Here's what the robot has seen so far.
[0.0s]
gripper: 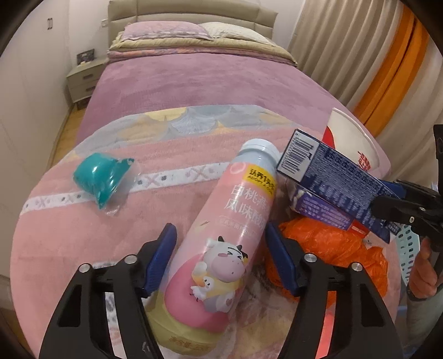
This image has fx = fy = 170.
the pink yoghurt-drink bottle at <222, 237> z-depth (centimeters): 8.9
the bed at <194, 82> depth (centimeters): 65.6
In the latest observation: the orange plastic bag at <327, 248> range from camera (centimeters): 9.3
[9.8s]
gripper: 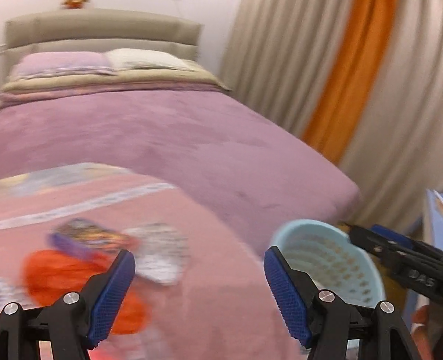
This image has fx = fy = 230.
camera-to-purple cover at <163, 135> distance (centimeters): 92.0
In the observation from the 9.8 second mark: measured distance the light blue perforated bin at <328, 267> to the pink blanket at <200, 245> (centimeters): 34.0
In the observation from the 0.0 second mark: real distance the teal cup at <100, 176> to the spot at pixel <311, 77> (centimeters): 238.2
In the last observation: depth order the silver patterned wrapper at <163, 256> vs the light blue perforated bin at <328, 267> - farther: light blue perforated bin
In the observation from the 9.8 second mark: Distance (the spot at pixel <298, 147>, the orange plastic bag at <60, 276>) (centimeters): 130.3
